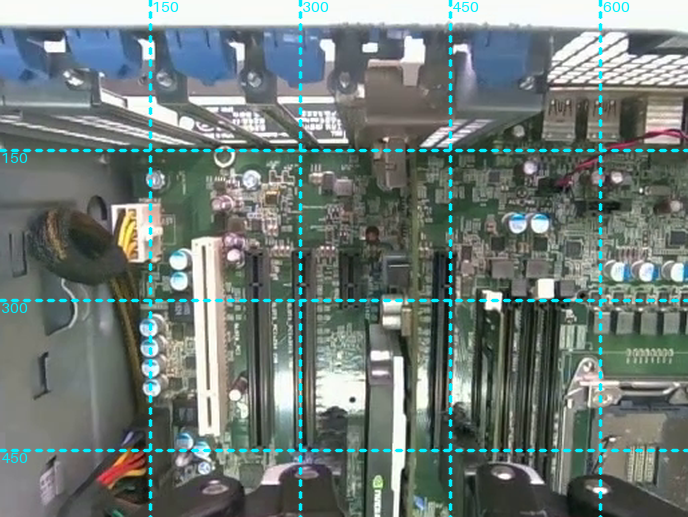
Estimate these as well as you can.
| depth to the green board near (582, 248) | 0.226 metres |
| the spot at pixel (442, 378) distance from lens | 0.232 metres |
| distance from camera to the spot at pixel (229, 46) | 0.111 metres |
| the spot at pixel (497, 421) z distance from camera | 0.234 metres |
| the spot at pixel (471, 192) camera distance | 0.226 metres |
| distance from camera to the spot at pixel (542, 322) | 0.230 metres |
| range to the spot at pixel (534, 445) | 0.236 metres |
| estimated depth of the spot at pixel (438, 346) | 0.230 metres |
